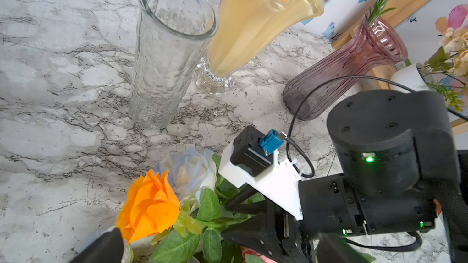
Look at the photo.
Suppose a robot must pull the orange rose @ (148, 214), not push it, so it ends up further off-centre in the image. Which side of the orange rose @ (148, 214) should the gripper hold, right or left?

Left

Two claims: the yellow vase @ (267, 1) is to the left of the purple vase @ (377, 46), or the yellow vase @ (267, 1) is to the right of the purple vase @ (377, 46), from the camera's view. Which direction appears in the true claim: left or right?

Left

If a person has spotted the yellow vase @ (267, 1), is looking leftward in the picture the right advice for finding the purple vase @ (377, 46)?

No

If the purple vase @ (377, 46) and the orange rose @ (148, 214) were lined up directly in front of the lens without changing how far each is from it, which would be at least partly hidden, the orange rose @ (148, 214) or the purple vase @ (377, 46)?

The purple vase

